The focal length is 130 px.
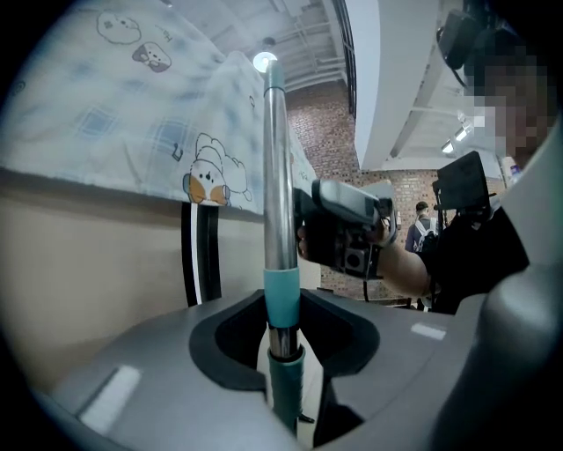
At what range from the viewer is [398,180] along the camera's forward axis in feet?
6.039

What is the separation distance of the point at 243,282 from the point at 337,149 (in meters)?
2.832

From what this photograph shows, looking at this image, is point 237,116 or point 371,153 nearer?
point 237,116

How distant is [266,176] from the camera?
0.312 ft

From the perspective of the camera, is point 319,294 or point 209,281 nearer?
point 319,294

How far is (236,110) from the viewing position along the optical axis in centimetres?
17.7

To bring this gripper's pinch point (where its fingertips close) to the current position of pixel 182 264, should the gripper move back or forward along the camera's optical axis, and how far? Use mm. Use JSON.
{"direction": "forward", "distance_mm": 24}

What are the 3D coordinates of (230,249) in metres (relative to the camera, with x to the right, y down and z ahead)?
(-0.078, 0.038, 0.191)

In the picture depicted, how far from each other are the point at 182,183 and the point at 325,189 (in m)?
0.131

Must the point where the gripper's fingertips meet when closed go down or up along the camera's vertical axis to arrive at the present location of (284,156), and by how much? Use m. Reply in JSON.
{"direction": "up", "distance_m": 0.106}

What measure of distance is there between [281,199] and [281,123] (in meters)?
0.069

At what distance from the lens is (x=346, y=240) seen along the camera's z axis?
6.68 inches

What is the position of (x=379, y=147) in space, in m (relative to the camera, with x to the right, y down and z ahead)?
(1.318, -1.043, 1.407)

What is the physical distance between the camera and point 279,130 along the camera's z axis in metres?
0.097

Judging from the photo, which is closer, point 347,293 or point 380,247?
point 380,247

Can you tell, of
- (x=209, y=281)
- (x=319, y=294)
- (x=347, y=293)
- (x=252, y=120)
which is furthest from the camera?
(x=347, y=293)

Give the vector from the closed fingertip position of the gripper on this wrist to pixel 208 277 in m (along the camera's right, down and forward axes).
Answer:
(-0.104, 0.015, 0.043)

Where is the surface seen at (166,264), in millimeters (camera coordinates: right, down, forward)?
(-130, 45, 118)

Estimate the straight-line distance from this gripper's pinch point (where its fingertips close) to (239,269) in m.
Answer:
0.124

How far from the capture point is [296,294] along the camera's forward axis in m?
0.088

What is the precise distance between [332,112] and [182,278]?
11.729ft

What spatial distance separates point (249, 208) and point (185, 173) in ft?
0.357

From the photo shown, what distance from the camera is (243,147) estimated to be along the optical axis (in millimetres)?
199

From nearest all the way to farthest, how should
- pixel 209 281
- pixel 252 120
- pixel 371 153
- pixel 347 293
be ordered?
pixel 209 281, pixel 252 120, pixel 371 153, pixel 347 293

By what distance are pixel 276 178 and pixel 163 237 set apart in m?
0.140

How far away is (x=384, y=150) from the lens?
1436mm

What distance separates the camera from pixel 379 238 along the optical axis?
15.4 cm
